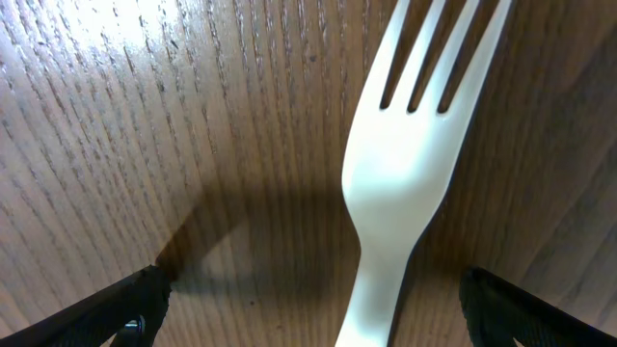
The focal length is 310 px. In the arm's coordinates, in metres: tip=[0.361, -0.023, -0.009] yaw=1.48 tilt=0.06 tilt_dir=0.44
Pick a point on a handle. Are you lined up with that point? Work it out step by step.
Handle: at (367, 323)
Spot straight below the gripper: (307, 279)
Offset right in the picture ≈ 0.020 m
Offset up in the picture ≈ -0.020 m
Picture right, in the arm's axes = (cos(yaw), sin(yaw)) = (cos(1.48), sin(1.48)) = (0.091, 0.996)
Picture up, in the arm's axes = (-sin(yaw), cos(yaw)) = (-0.996, 0.091)
Move = offset right × picture right + offset up × picture up = 0.020 × (0.091, 0.996) + (-0.020) × (-0.996, 0.091) = (0.022, 0.018) m
New position = tip + move = (0.361, -0.023) + (0.022, 0.018) = (0.383, -0.005) m
Distance to move = √(0.022² + 0.018²) = 0.028 m
Lined up (within 0.02 m)? 0.028 ≥ 0.02, so no
